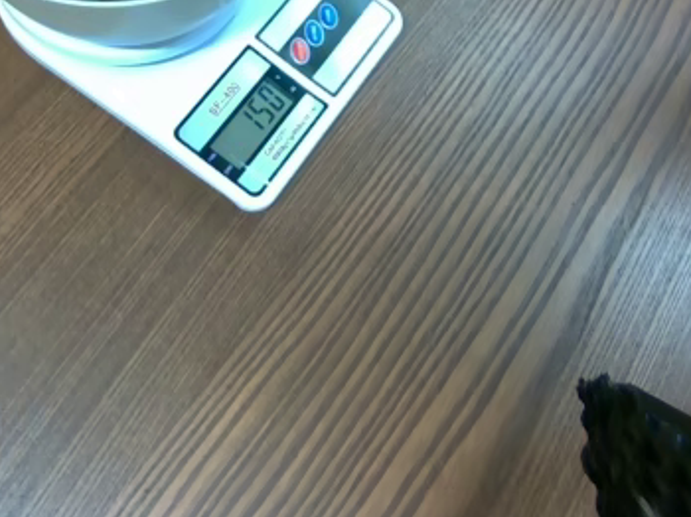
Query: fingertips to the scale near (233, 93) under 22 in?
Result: yes
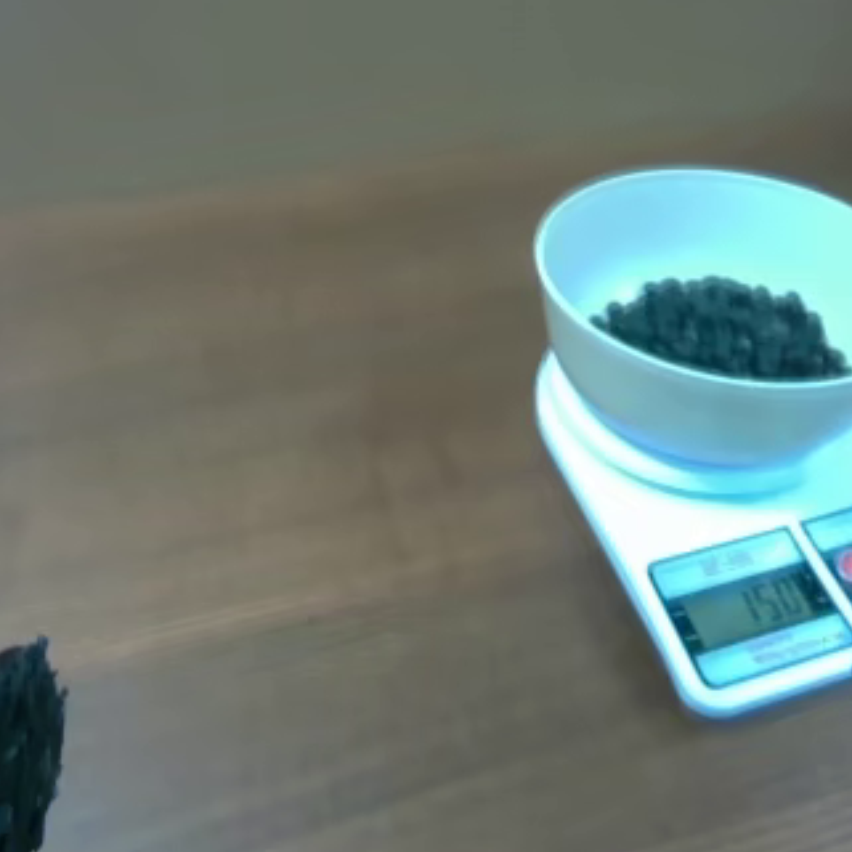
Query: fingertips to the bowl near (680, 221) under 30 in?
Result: yes
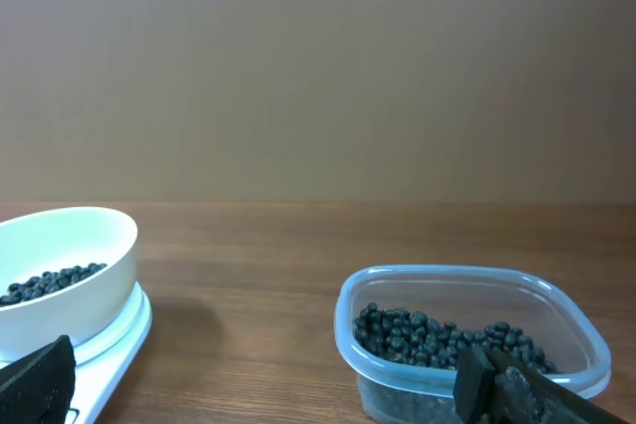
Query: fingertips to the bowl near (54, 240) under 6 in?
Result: no
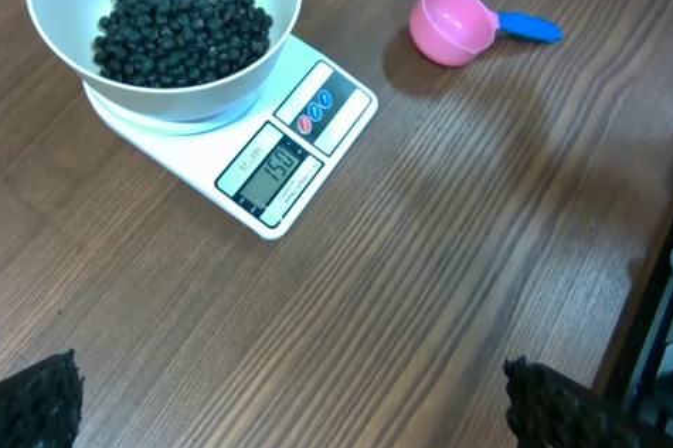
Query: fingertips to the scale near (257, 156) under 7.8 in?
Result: no
